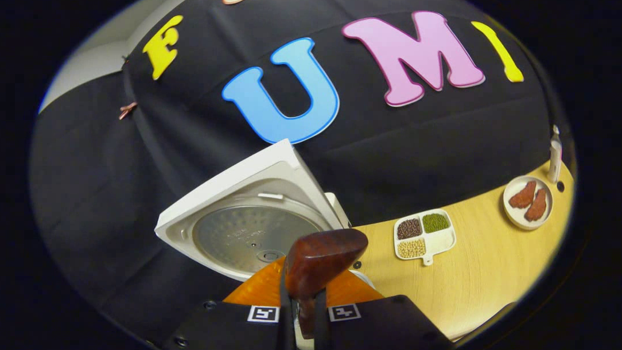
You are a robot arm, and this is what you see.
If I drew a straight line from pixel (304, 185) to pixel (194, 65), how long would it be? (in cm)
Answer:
Approximately 57.5 cm.
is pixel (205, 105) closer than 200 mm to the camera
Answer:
no
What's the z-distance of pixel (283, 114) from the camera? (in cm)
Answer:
48.6 cm or so.
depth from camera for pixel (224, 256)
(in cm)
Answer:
Depth: 22.5 cm.
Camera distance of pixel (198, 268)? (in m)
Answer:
Close to 0.806 m.
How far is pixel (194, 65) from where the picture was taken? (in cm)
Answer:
Depth: 38.4 cm.
